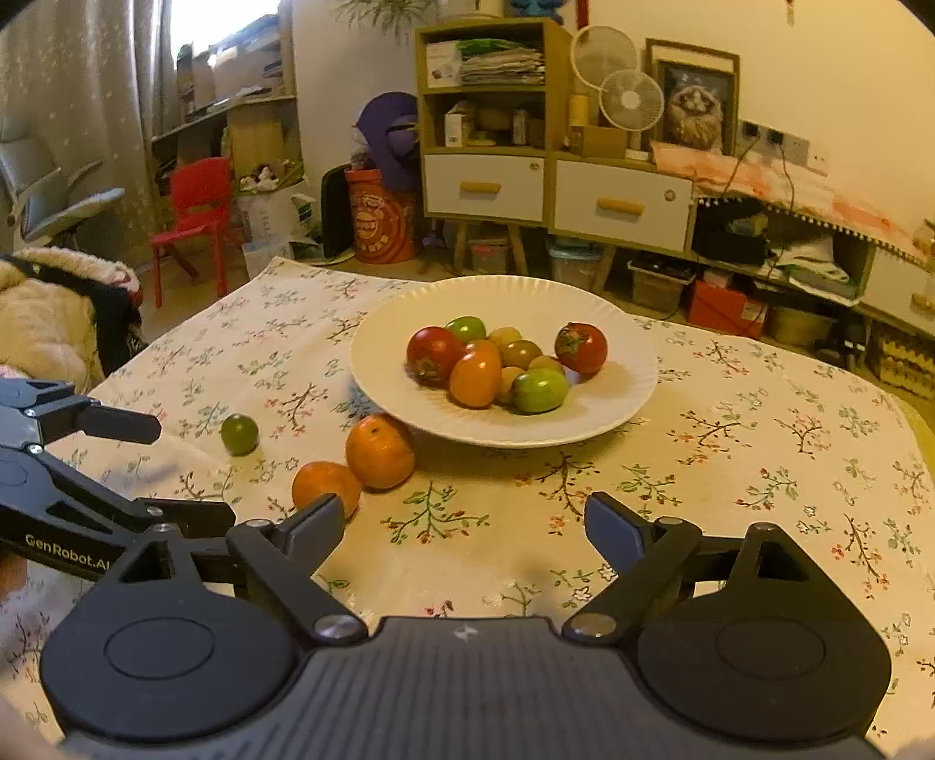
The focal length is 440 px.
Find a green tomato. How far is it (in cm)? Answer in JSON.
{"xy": [540, 389], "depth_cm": 26.4}
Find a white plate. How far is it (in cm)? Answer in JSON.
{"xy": [537, 307], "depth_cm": 36.0}
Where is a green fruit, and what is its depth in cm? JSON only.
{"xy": [238, 431], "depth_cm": 26.4}
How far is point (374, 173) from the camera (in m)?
1.284
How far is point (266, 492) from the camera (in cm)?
24.7
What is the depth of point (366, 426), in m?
0.240
